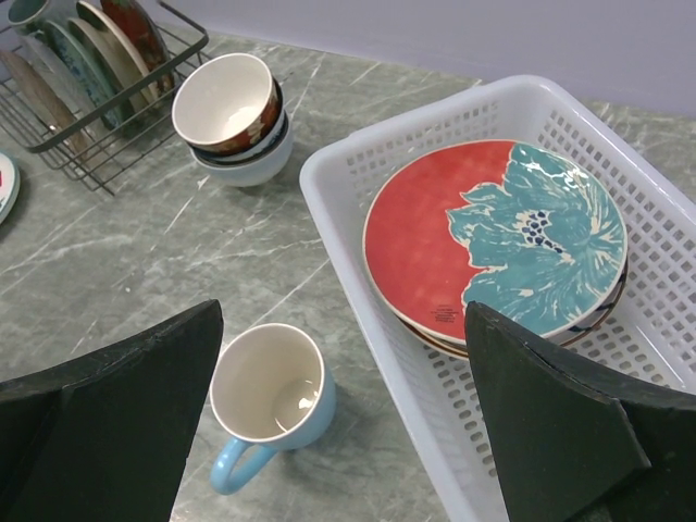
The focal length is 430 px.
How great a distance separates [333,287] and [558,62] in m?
0.392

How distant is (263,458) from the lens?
30.0 cm

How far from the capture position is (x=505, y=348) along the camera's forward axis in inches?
4.24

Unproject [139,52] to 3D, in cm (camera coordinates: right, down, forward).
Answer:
(-27.2, -25.9, 53.2)

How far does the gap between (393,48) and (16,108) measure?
2.017 ft

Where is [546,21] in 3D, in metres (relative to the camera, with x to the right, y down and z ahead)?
(0.220, -0.274, 0.487)

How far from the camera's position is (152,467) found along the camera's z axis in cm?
10.0

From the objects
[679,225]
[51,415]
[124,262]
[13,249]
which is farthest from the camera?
[13,249]

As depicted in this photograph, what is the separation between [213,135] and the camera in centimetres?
45.9

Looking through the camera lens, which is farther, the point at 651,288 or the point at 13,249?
the point at 13,249

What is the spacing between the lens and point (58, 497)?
0.235 ft

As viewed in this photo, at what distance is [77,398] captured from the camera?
0.074 metres

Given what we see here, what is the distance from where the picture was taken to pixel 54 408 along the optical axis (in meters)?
0.068

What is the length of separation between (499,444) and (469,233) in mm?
289

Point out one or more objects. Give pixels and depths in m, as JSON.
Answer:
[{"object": "teal flower", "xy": [533, 234], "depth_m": 0.369}, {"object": "white plastic bin", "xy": [436, 115], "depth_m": 0.408}, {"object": "light blue mug", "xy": [273, 402], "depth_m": 0.373}]

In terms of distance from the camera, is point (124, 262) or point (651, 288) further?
point (124, 262)

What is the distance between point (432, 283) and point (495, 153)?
152 millimetres

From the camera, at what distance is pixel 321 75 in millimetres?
627
